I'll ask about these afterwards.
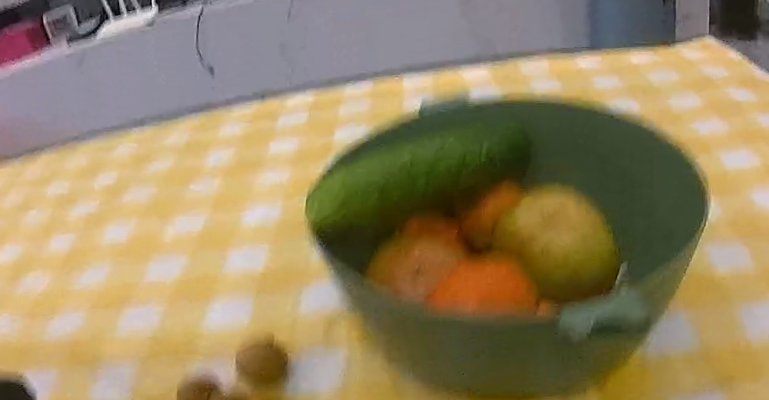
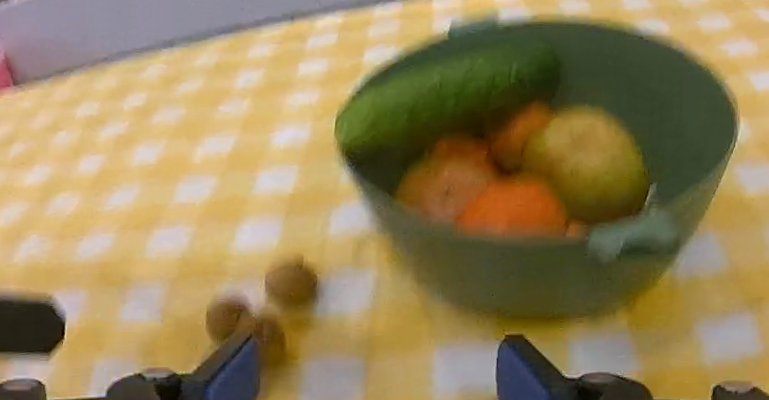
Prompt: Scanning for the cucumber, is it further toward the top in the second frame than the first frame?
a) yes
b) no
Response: a)

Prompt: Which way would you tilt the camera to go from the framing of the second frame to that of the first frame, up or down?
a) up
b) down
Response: a)

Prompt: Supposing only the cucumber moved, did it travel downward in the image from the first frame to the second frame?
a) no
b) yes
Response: a)

